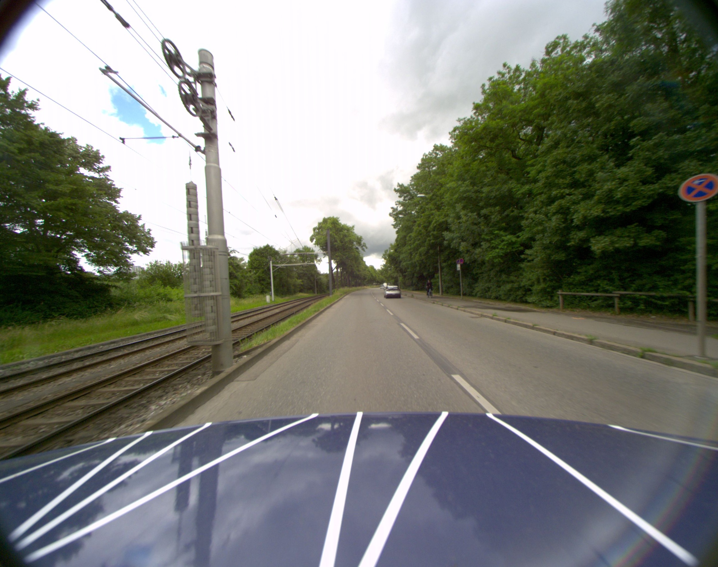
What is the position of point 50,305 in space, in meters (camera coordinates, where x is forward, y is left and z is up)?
(14.89, 18.28, -1.11)

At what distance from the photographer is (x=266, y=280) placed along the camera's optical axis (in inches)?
1979

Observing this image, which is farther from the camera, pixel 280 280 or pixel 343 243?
pixel 280 280

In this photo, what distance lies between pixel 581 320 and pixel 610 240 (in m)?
3.07

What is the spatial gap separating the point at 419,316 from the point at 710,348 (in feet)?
30.6

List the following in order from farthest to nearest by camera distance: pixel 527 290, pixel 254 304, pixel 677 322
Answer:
pixel 254 304
pixel 527 290
pixel 677 322

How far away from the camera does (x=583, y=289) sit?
10.5 m

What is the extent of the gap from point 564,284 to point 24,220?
26.3m

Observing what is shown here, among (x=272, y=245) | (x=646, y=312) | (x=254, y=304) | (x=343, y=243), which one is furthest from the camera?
(x=272, y=245)

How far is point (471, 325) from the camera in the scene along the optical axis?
1040cm

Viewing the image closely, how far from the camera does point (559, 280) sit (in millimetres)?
11299

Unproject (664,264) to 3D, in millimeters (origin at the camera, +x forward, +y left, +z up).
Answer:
(9741, -11764, 835)

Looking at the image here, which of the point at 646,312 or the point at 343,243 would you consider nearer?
the point at 646,312

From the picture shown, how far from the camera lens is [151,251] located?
20313mm

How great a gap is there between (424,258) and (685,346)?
55.6 ft

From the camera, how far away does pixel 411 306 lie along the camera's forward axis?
68.6 ft

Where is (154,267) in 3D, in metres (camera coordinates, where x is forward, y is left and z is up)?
(32.97, 26.89, 2.51)

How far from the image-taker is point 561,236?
9.85 metres

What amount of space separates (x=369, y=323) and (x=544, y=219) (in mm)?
9015

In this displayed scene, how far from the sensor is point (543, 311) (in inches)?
451

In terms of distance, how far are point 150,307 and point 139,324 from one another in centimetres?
430

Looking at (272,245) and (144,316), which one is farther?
(272,245)

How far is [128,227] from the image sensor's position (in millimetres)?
17571
